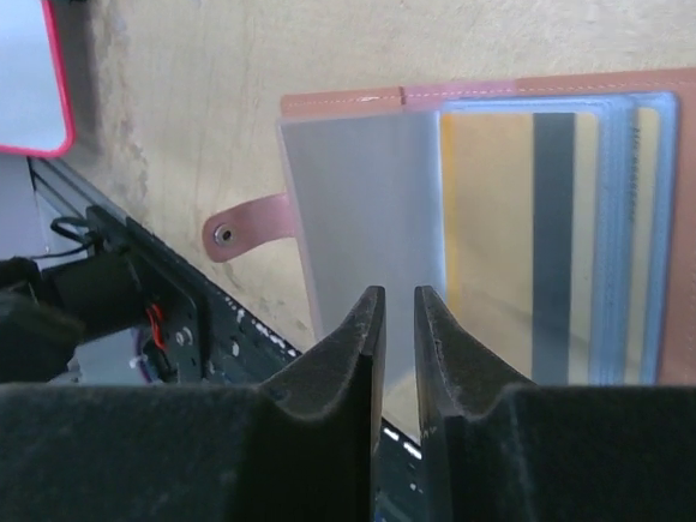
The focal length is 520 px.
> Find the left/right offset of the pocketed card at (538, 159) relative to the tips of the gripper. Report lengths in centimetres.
4.2 centimetres right, approximately.
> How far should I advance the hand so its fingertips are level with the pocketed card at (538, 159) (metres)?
Around 0.037 metres forward.
